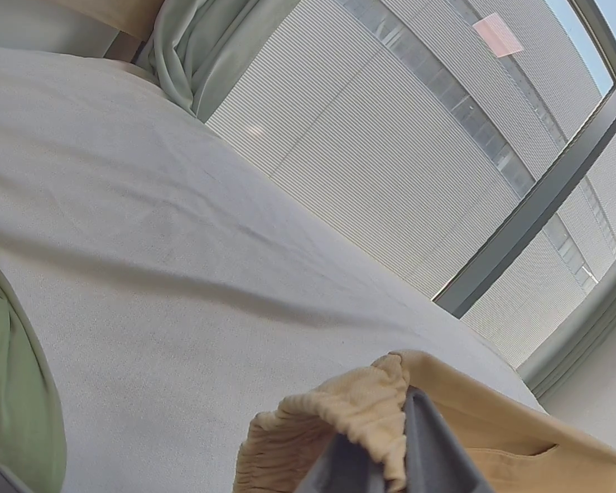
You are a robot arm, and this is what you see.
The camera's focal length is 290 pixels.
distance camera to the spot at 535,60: 86.5 cm
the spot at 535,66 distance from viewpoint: 87.6 cm
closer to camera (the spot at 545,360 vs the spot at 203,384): the spot at 203,384
